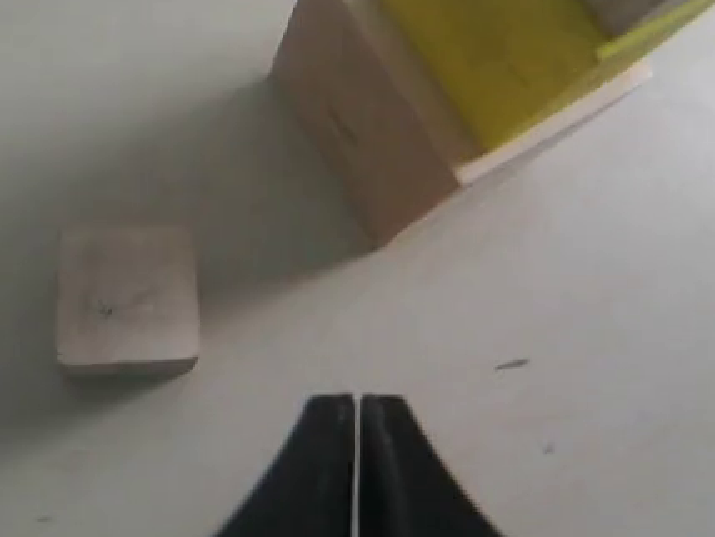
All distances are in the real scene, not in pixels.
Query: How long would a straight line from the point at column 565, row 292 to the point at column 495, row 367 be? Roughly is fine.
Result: Around 0.04 metres, point to point.
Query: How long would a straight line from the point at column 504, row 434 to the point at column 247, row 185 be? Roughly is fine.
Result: Around 0.13 metres, point to point.
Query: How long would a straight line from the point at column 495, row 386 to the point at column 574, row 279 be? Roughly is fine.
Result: Around 0.05 metres, point to point.
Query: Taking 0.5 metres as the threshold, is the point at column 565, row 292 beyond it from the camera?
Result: no
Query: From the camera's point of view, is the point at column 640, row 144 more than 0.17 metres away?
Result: yes
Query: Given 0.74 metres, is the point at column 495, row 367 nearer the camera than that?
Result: yes
